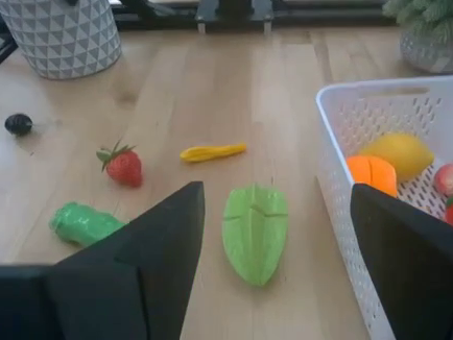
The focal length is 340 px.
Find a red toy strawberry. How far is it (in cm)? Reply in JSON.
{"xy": [122, 163], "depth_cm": 30.7}
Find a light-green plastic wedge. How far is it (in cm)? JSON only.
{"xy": [257, 208], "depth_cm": 25.2}
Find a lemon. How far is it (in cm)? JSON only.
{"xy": [398, 147], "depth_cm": 28.5}
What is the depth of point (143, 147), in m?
0.359
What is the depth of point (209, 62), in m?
0.489
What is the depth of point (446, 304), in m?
0.066
